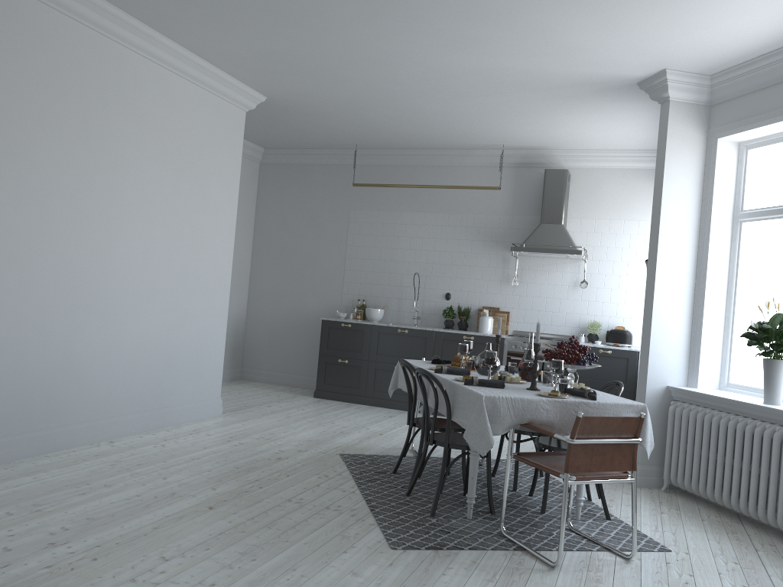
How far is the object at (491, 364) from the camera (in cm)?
449.7
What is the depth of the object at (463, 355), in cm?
508.6
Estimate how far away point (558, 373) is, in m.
4.16
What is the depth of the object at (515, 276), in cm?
844.8
